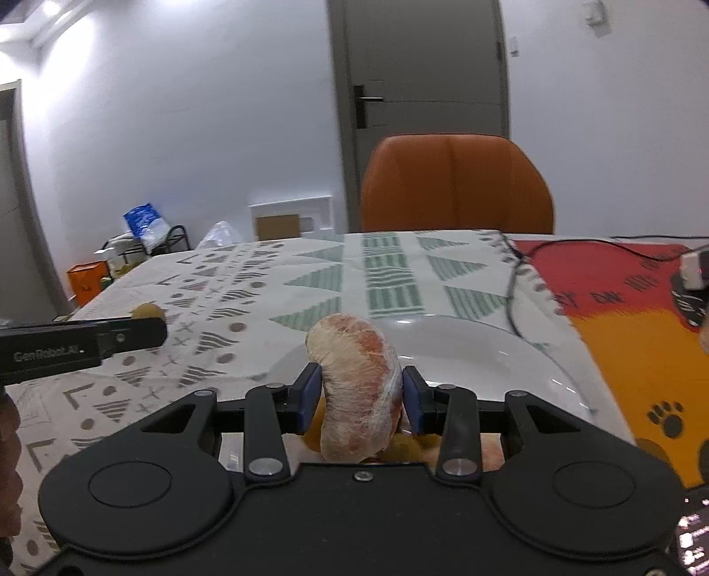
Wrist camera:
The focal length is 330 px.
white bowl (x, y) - (488, 355)
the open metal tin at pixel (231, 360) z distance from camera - not in view
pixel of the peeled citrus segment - (359, 390)
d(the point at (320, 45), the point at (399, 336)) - 165.0 centimetres
